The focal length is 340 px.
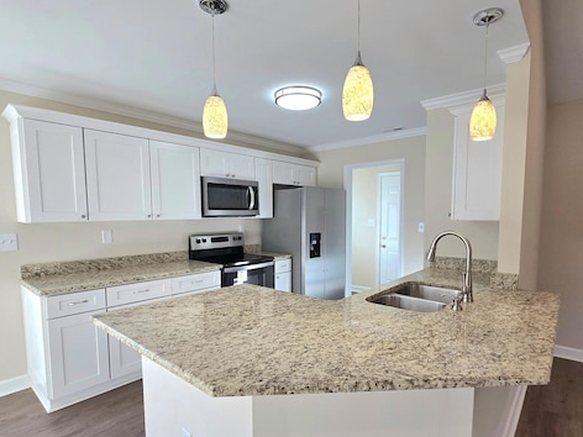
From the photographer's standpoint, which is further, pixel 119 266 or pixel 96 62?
pixel 119 266

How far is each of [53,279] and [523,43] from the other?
361 centimetres

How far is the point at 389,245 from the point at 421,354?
480cm

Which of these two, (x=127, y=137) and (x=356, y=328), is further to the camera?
(x=127, y=137)

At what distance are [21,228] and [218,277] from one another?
1.61 metres

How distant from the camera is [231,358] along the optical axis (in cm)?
101

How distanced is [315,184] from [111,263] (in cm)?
293

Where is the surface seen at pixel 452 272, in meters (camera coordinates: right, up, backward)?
(1.34, -0.45, -2.71)

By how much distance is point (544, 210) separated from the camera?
321 centimetres

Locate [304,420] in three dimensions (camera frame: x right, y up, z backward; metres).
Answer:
(0.05, -0.70, -1.10)

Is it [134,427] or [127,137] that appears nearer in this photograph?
[134,427]

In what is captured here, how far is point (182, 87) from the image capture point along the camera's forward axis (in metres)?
2.77

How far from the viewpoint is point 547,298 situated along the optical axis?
1.83 metres

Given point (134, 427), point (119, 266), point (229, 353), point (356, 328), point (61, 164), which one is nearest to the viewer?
point (229, 353)

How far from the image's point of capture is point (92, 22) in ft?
6.21

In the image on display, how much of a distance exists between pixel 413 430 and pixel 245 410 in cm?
58

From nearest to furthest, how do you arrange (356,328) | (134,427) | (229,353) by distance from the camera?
(229,353) → (356,328) → (134,427)

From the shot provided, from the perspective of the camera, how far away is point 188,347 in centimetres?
111

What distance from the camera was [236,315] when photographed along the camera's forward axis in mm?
1478

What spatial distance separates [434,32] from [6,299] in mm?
3526

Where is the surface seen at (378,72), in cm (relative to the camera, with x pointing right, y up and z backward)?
(62, 102, -245)

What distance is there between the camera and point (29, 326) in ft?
8.69

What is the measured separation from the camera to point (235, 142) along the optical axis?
4349 mm
